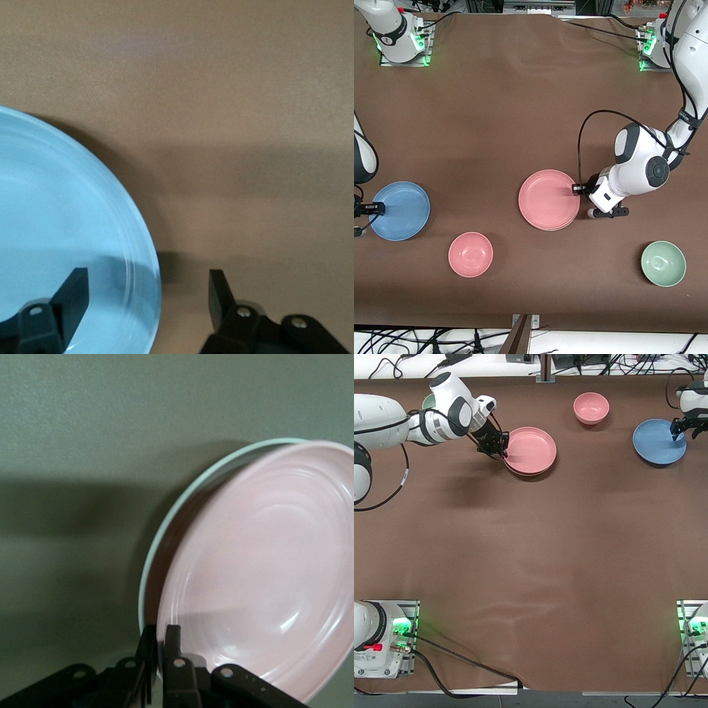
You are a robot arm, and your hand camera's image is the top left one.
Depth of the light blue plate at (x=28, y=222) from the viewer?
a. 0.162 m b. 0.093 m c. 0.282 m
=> a. 0.162 m
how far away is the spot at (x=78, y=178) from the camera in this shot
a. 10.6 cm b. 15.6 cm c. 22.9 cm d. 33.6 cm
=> b. 15.6 cm
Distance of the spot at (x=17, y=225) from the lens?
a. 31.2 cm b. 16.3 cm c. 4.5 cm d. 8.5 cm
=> b. 16.3 cm
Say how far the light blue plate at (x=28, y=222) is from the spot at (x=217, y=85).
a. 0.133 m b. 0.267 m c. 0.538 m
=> a. 0.133 m
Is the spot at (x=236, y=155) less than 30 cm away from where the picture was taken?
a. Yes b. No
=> a. Yes
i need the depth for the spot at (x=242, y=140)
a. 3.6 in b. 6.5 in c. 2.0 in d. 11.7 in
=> b. 6.5 in
